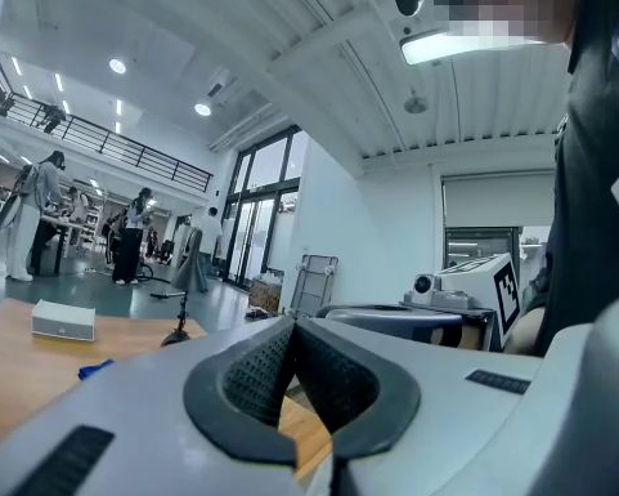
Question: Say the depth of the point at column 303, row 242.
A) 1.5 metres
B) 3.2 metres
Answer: B

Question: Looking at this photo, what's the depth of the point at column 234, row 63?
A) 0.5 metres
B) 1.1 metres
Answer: B

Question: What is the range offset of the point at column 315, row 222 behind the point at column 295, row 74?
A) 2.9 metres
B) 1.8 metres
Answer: B

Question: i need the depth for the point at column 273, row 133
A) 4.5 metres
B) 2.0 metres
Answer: A

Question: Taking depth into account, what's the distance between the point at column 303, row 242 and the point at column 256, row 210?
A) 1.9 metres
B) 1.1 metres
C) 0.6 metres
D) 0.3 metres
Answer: A

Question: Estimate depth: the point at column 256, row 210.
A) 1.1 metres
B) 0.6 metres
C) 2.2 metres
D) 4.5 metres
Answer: D

